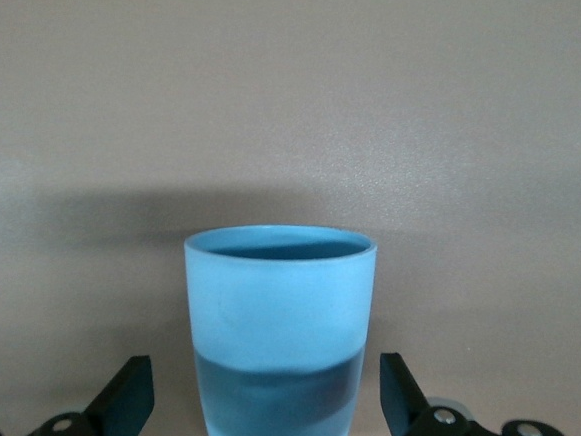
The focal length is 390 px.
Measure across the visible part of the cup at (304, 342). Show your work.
Actual size ≈ 6.7 cm
Edge pixels: (193, 342), (365, 342)
Size in pixels = 365 - 193 = 172 px
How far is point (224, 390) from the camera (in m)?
0.141
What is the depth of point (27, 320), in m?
0.197
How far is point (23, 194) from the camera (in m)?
0.194
